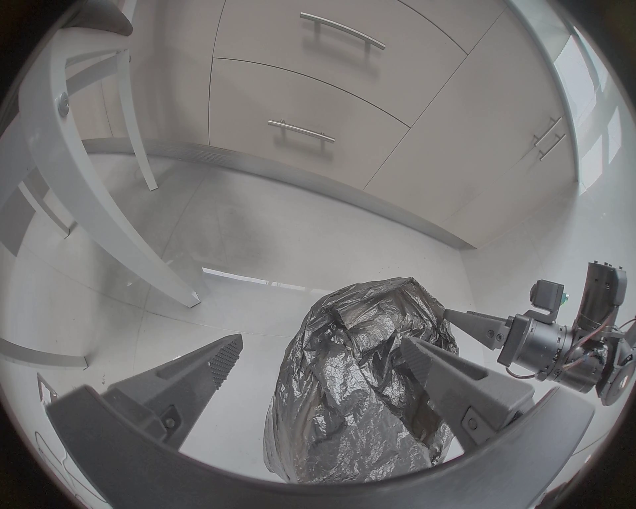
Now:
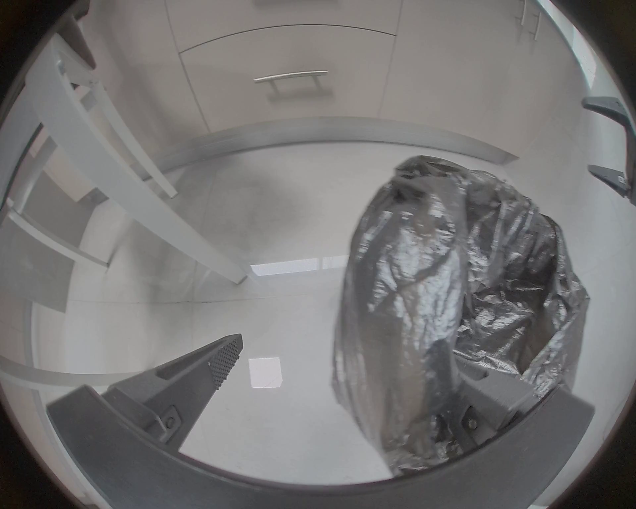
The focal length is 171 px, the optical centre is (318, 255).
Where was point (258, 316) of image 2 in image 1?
[202, 342]
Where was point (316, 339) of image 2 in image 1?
[249, 374]
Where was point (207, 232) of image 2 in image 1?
[174, 244]
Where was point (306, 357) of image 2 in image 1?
[238, 387]
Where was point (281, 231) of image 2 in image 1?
[242, 270]
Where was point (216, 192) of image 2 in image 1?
[194, 205]
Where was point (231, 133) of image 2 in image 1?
[228, 151]
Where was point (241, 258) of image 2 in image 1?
[199, 283]
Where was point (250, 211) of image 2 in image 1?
[220, 239]
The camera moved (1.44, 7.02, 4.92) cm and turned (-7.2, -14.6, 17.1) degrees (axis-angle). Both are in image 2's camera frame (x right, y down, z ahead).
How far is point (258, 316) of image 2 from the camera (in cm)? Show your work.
Same point in image 1: (202, 342)
Lens distortion: too large to triangulate
Depth by eye ≈ 29.0 cm
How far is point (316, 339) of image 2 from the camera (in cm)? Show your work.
Same point in image 1: (249, 374)
Lens distortion: too large to triangulate
Depth by eye ≈ 27.8 cm
